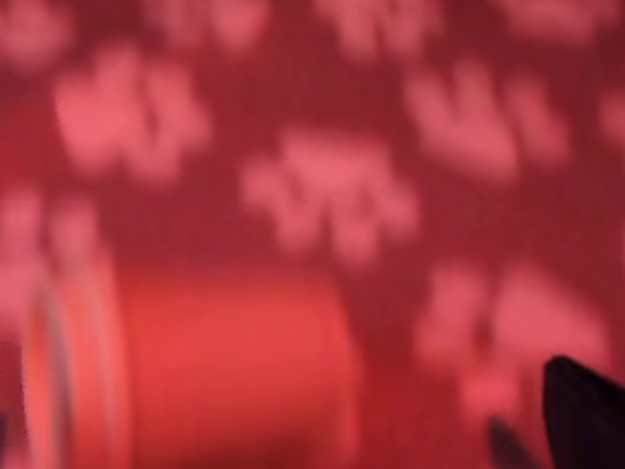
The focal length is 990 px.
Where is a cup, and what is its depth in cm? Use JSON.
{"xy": [170, 384], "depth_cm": 13.0}
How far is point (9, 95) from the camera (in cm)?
20.8
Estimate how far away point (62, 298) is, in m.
0.13
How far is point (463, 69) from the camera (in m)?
0.22
